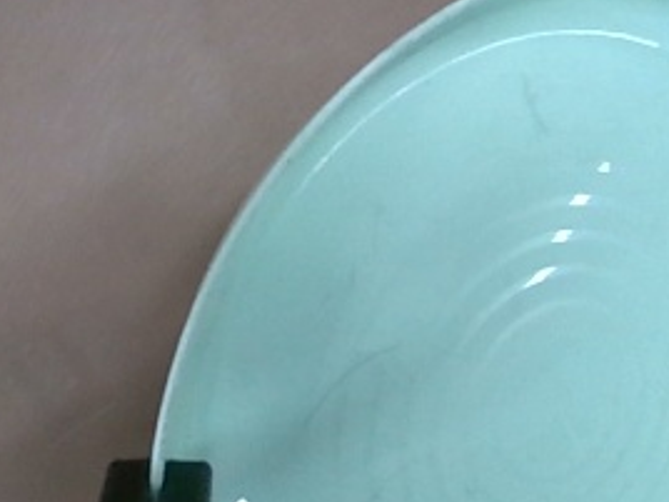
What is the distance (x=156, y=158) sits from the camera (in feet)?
0.934

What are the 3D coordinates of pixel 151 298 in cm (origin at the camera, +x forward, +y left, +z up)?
(28.8, 5.5, -1.4)

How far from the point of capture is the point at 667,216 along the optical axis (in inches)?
7.34

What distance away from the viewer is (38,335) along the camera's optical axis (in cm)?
28.4

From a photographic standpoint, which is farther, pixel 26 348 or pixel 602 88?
pixel 26 348

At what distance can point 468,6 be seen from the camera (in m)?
0.153

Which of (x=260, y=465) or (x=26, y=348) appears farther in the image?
(x=26, y=348)

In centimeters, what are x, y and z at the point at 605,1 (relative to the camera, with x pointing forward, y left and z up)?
(16.5, -4.5, 4.2)

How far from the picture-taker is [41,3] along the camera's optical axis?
0.901 ft

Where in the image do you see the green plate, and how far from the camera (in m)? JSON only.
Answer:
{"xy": [607, 368], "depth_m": 0.192}

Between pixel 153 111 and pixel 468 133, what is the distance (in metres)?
0.142

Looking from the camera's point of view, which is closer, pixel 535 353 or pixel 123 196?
pixel 535 353

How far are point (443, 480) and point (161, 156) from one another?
0.142 meters

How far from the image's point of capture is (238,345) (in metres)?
0.159

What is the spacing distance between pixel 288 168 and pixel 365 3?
154 millimetres

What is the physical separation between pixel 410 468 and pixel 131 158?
14.3 cm

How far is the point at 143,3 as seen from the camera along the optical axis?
0.918 feet

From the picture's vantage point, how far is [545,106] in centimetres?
17.0
